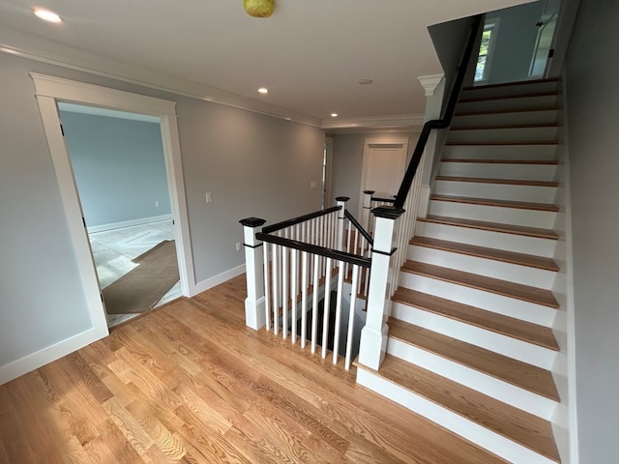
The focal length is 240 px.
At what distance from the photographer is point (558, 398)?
1.29 m

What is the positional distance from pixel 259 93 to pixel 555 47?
376 centimetres

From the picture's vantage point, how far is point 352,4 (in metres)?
1.21

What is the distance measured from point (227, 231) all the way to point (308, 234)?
4.09 ft

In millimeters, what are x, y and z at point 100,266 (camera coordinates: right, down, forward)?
(-3189, 523, 3711)

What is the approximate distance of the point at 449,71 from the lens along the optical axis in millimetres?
2307

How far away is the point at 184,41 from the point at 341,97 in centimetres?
176

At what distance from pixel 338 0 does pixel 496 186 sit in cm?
201

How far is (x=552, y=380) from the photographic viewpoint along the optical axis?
55.1 inches

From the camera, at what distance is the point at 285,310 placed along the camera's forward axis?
2.11 metres

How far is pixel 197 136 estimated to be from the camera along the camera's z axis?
268 centimetres

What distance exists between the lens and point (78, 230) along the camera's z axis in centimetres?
195

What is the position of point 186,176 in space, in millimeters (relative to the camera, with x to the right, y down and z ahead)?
(-1336, -603, 2641)

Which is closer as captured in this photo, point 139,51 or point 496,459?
point 496,459

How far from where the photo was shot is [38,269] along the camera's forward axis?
1.80 metres

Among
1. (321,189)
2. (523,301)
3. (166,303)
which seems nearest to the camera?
(523,301)

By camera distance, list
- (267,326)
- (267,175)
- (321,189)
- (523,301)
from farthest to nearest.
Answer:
(321,189) → (267,175) → (267,326) → (523,301)

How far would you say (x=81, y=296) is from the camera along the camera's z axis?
2.04 metres

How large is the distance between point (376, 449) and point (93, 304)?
242 cm

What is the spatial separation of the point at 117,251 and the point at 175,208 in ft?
8.97

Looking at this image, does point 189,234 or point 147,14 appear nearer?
point 147,14

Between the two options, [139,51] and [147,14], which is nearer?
[147,14]

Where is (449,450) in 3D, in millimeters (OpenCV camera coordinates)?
(766, 1201, 1336)
